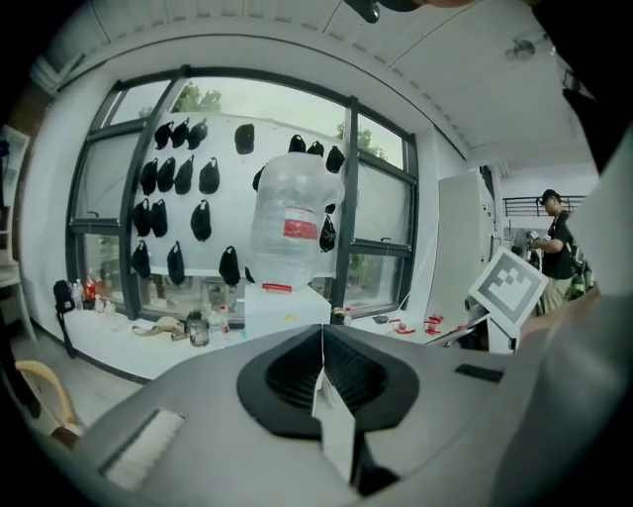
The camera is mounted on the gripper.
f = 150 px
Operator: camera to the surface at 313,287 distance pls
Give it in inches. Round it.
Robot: 49
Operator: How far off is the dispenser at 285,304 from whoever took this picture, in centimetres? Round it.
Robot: 46
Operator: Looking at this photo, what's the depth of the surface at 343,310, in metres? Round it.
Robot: 1.07
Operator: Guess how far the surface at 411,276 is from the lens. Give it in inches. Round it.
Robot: 59
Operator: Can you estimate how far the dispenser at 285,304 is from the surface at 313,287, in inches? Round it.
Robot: 31
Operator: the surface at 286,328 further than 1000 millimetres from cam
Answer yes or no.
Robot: No.
